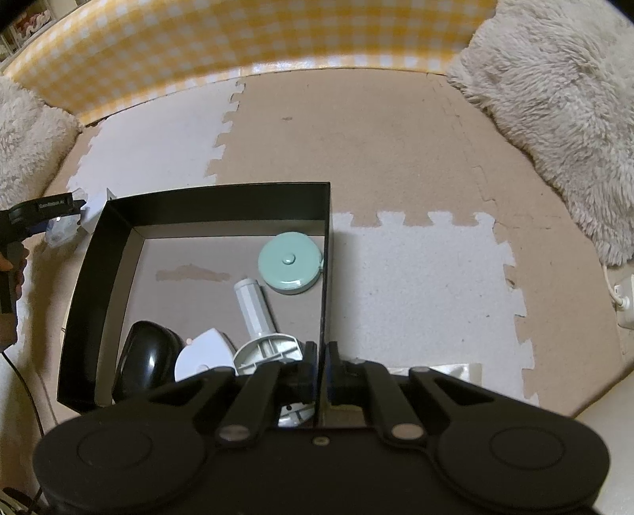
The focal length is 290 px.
The point at <130, 151> lies at roughly thirty-three centimetres from the camera.
Relative to the camera, the point at <140, 222> sits at a depth of twenty-three centimetres.
The camera sees the point at <511, 308> at a depth of twenty-two centimetres.
